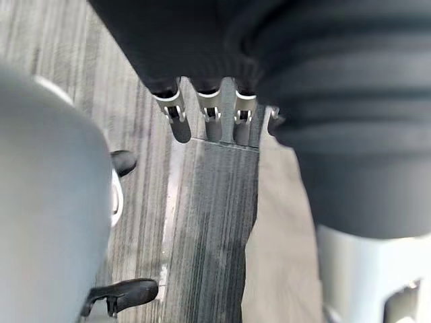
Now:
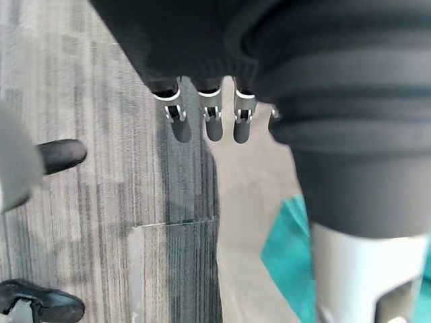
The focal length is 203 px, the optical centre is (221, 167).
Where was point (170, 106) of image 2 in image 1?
on the gripper
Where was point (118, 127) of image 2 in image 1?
hidden
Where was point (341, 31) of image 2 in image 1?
on the gripper
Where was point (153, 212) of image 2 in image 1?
hidden
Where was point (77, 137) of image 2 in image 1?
hidden
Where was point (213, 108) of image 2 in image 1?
on the gripper
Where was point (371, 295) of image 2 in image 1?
on the gripper
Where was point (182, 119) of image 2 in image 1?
on the gripper
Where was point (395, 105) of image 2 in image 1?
on the gripper
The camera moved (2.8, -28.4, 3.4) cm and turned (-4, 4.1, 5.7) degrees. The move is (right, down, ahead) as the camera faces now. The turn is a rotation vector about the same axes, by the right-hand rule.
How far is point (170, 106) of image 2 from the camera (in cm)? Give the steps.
Same point in image 1: it moves with the camera, so can't triangulate
Estimated depth ≈ 13.6 cm
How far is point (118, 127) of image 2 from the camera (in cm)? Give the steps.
Same point in image 1: hidden, so can't triangulate
Estimated depth ≈ 59.3 cm
